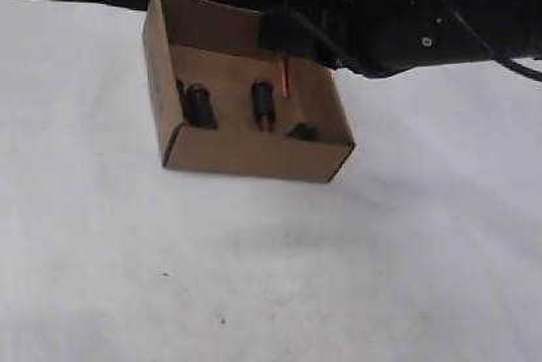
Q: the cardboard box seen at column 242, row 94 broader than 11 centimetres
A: yep
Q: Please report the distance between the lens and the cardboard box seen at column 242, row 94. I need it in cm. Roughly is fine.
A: 59 centimetres
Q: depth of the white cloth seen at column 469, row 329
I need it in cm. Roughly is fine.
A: 52 centimetres
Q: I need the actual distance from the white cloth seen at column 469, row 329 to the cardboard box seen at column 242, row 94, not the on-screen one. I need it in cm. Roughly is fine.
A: 28 centimetres
